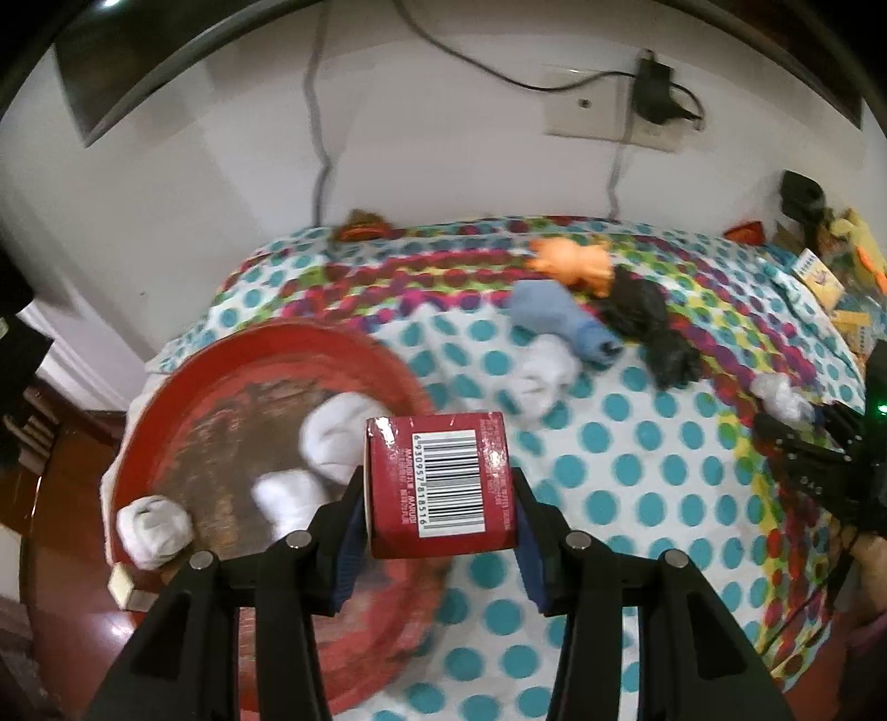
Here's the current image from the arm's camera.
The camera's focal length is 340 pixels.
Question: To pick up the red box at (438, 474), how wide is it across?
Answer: 4.4 centimetres

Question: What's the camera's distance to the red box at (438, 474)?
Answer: 9.9 centimetres

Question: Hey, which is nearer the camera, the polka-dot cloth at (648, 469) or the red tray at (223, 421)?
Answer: the polka-dot cloth

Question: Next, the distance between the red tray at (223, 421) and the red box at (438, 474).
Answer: 26.6 centimetres

